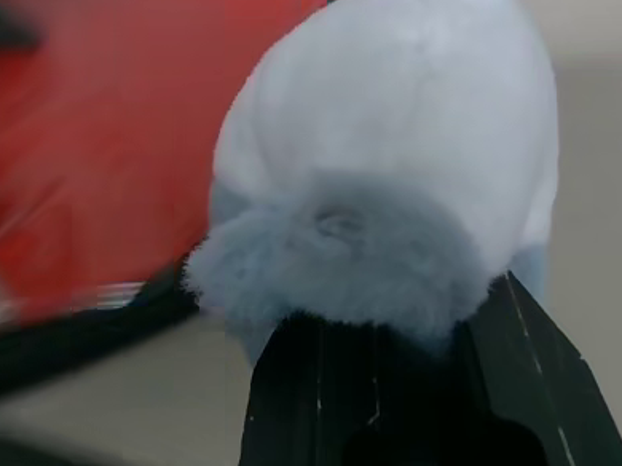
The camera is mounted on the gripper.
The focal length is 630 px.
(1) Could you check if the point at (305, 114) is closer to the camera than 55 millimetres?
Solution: no
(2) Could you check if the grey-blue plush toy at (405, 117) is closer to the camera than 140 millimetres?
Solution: yes
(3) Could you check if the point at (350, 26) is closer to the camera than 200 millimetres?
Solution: yes
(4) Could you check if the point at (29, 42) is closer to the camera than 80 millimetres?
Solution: no
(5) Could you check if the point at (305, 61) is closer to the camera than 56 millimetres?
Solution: no
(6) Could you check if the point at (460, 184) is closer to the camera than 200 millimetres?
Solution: yes
